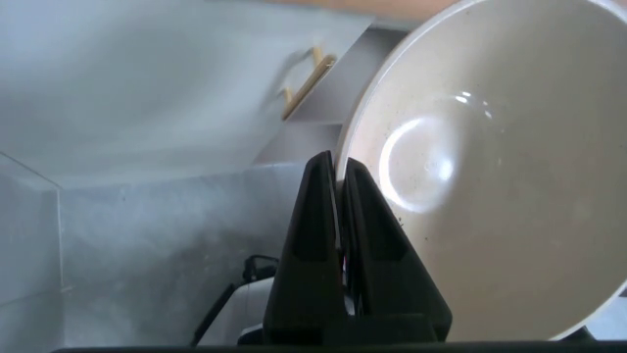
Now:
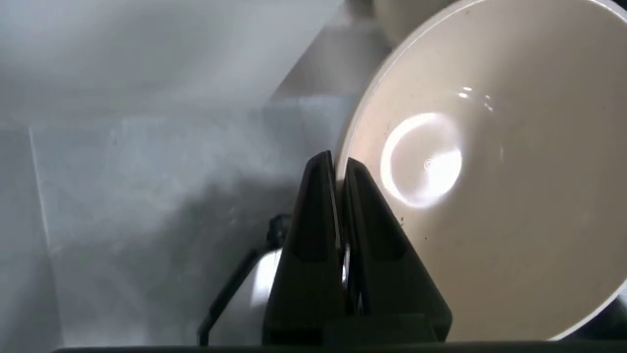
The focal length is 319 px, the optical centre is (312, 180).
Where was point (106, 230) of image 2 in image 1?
[110, 271]
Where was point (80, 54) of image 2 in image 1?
[125, 150]
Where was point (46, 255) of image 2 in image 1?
[59, 292]
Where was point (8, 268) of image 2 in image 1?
[35, 299]
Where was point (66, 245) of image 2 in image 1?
[76, 284]
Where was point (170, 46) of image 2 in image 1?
[180, 144]
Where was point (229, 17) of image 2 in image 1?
[218, 130]
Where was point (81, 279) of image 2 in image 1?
[86, 314]
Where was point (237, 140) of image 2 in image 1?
[222, 197]
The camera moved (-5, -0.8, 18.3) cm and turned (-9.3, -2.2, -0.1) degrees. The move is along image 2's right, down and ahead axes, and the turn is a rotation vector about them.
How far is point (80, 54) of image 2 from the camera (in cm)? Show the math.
Same point in image 1: (125, 150)
Lens distortion: small
Corrected for the turn = (125, 150) rotated by (9.3, 2.2, 0.1) degrees = (136, 97)
Parallax in x = 136 - 80 = 56 px
Pixels from centre = 136 - 312 = -176 px
Depth = (focal length · move right - pixels from centre · move ahead) / parallax = (319 · (-5) - (-176) · 18.3) / 56 = (-1595 - (-3220.8)) / 56 = 1625.8 / 56 = 29.0 cm
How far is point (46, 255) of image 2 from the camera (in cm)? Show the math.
Same point in image 1: (59, 292)
Lens distortion: small
Corrected for the turn = (59, 292) rotated by (9.3, 2.2, 0.1) degrees = (88, 234)
Parallax in x = 88 - 46 = 42 px
Pixels from centre = 88 - 312 = -224 px
Depth = (focal length · move right - pixels from centre · move ahead) / parallax = (319 · (-5) - (-224) · 18.3) / 42 = (-1595 - (-4099.2)) / 42 = 2504.2 / 42 = 59.6 cm
